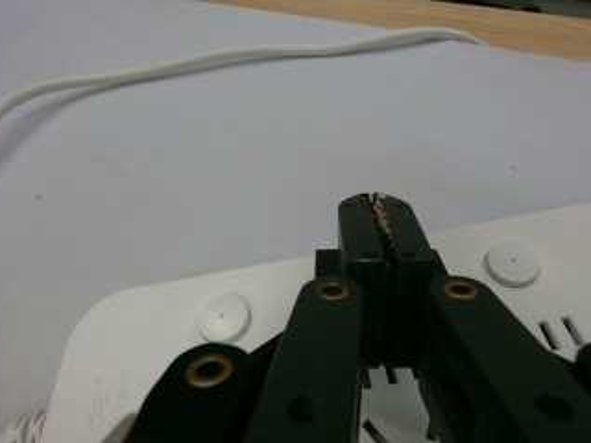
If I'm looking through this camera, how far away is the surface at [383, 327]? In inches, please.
3.1in from the camera.
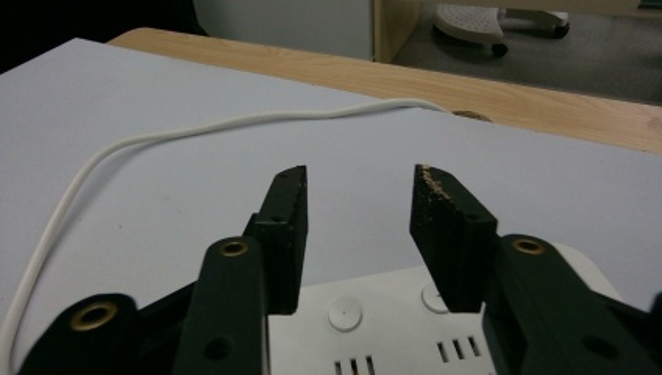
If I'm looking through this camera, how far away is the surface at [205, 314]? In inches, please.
2.2in from the camera.
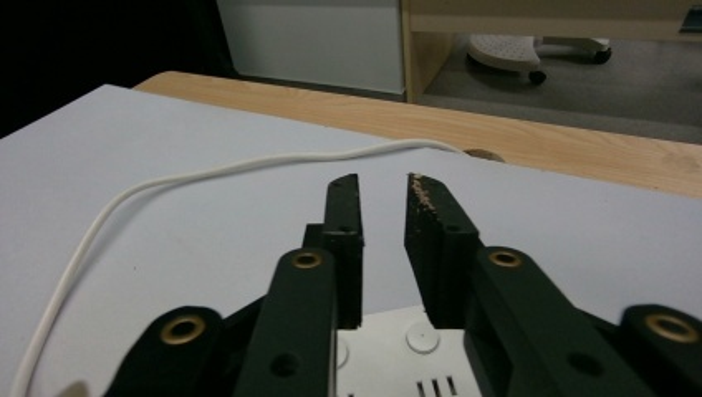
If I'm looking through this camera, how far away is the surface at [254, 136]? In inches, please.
15.1in from the camera.
